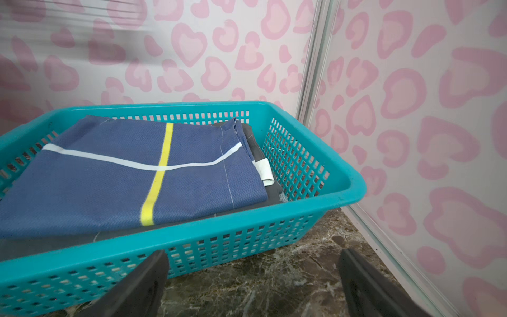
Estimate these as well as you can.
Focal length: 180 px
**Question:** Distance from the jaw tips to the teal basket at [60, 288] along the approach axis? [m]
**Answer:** 0.015

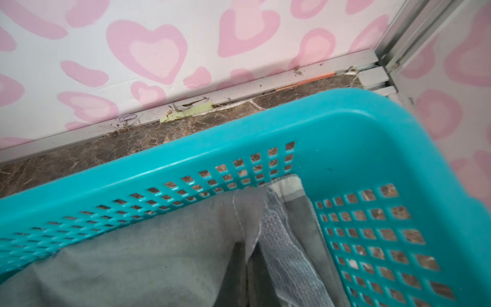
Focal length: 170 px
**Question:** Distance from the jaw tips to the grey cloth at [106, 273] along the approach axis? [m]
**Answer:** 0.022

